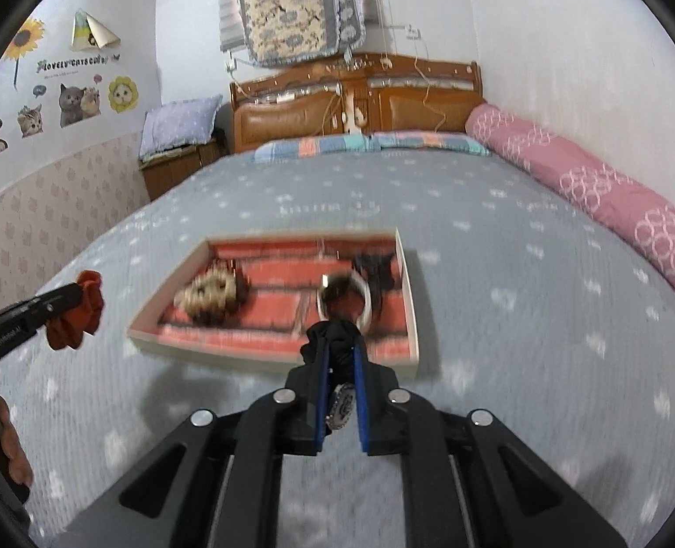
<question>Distance of the beige-and-brown scrunchie near 210,293 relative to the wooden headboard near 357,100?
A: 169.0 centimetres
B: 78.7 centimetres</question>
<answer>A</answer>
<question>Is the gap between the camera and the nightstand near 181,170 smaller than 70 centimetres?
A: Yes
B: No</question>
<answer>B</answer>
<question>Work out whether the beige-and-brown scrunchie near 210,293 or the black scrunchie near 335,337 is the more distant one.
A: the black scrunchie
B: the beige-and-brown scrunchie</question>
<answer>B</answer>
<question>Measure the spot at pixel 152,142 to the black scrunchie near 335,337, straight line.
A: 977.8 centimetres
B: 459.6 centimetres
C: 2080.1 centimetres
D: 216.1 centimetres</question>
<answer>D</answer>
<question>distance from the nightstand near 181,170 to the spot at pixel 147,228?
A: 248.5 centimetres
B: 119.2 centimetres</question>
<answer>B</answer>
<question>From the camera, how far is the wooden headboard near 357,100?
A: 150.2 centimetres
B: 73.7 centimetres</question>
<answer>A</answer>
<question>How much farther from the camera is the spot at pixel 463,56 than the spot at pixel 483,344?
A: 12.5 centimetres
B: 25.5 centimetres
C: 51.8 centimetres
D: 105.4 centimetres</question>
<answer>D</answer>
